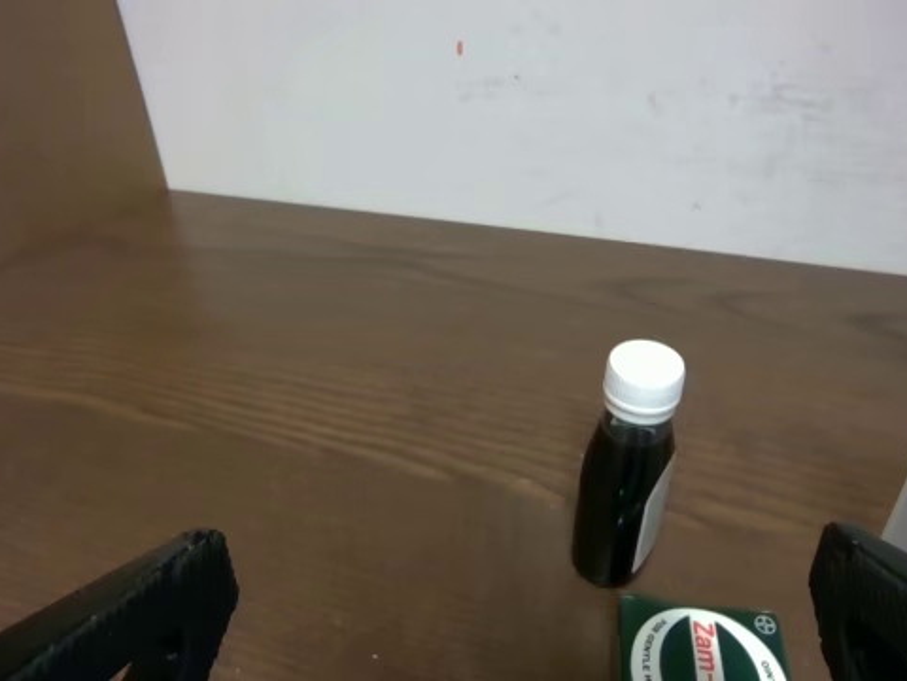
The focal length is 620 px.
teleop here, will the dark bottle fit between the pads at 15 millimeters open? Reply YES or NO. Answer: NO
